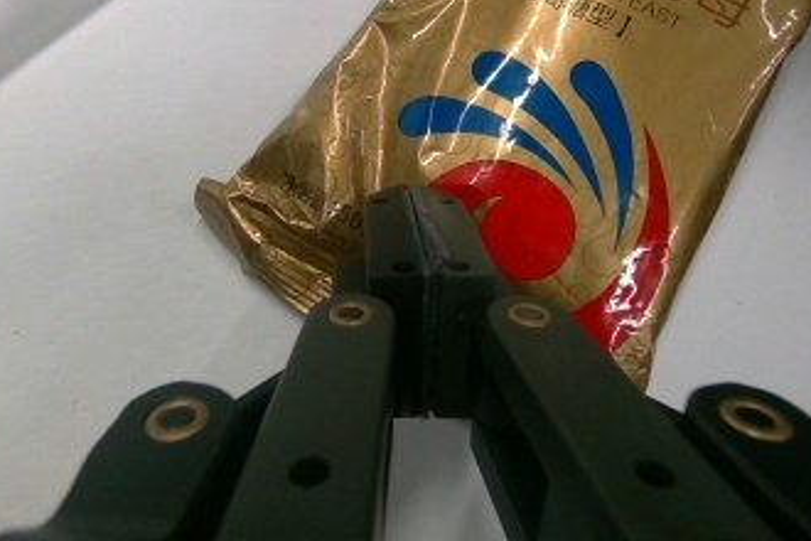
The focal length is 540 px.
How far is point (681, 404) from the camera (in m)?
0.099
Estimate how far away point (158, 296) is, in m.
0.109
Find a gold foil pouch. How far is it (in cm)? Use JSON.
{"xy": [544, 84], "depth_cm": 9.8}
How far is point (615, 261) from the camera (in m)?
0.096
